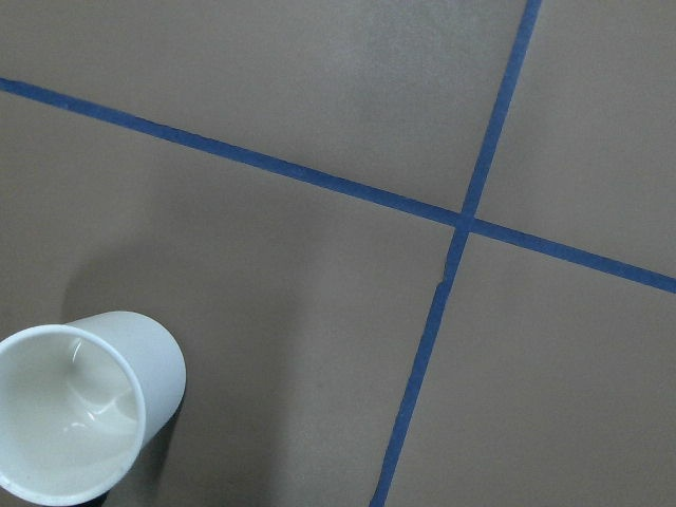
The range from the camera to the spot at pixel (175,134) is 339 millimetres.
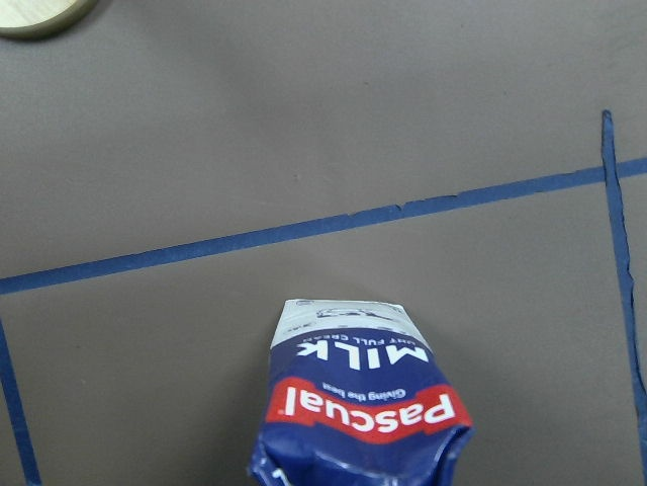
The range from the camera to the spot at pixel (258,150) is 291 millimetres.
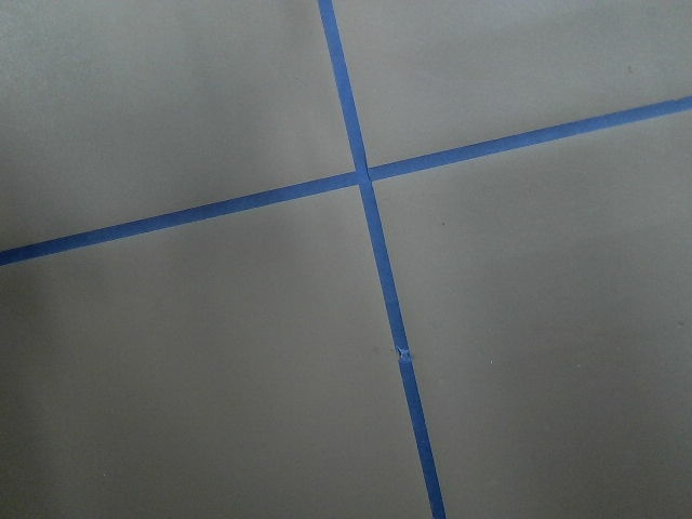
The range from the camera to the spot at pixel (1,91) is 359 millimetres.
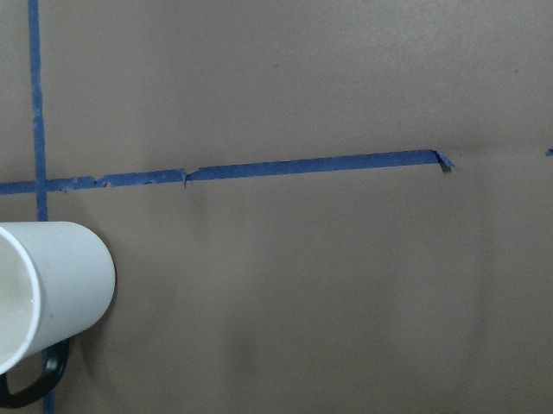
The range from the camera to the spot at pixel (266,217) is 293 millimetres.
